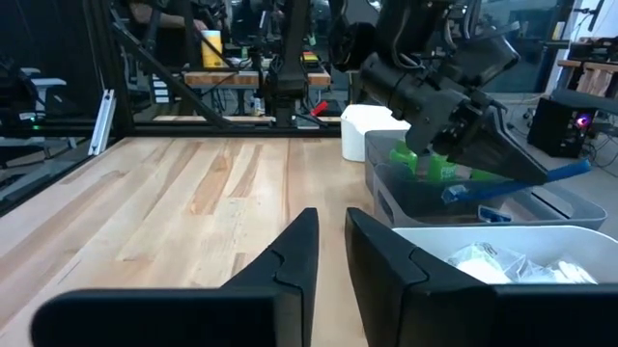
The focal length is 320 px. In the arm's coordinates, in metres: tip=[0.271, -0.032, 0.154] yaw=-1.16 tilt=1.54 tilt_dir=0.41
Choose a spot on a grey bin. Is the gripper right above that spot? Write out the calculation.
Grey bin: at (541, 208)
Where the gripper would land: below the picture
Error right in the picture ≈ 0.261 m
Error up in the picture ≈ 0.226 m
Picture right, in the arm's axes = (cos(yaw), sin(yaw)) = (cos(-1.16), sin(-1.16)) = (0.399, -0.917)
Picture up, in the arm's axes = (-sin(yaw), cos(yaw)) = (0.917, 0.399)
Move = error right × picture right + error up × picture up = 0.261 × (0.399, -0.917) + 0.226 × (0.917, 0.399) = (0.311, -0.149) m
Goal = tip + move = (0.271, -0.032) + (0.311, -0.149) = (0.582, -0.181) m
Length of the move = √(0.311² + (-0.149)²) = 0.345 m
Lined up (within 0.02 m)? 0.345 ≥ 0.02, so no
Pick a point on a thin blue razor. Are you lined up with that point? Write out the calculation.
Thin blue razor: at (566, 172)
Where the gripper would land: below the picture
Error right in the picture ≈ 0.202 m
Error up in the picture ≈ 0.144 m
Picture right, in the arm's axes = (cos(yaw), sin(yaw)) = (cos(-1.16), sin(-1.16)) = (0.399, -0.917)
Picture up, in the arm's axes = (-sin(yaw), cos(yaw)) = (0.917, 0.399)
Move = error right × picture right + error up × picture up = 0.202 × (0.399, -0.917) + 0.144 × (0.917, 0.399) = (0.213, -0.128) m
Goal = tip + move = (0.271, -0.032) + (0.213, -0.128) = (0.484, -0.160) m
Length of the move = √(0.213² + (-0.128)²) = 0.249 m
Lined up (within 0.02 m)? 0.249 ≥ 0.02, so no
